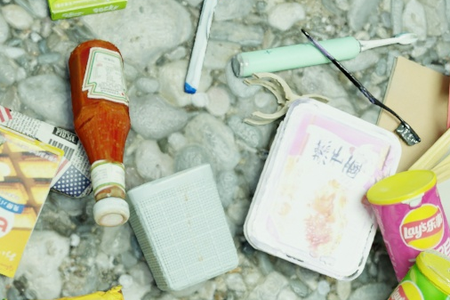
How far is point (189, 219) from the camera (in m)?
0.800
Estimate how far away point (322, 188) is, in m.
0.858
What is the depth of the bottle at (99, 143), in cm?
82.1
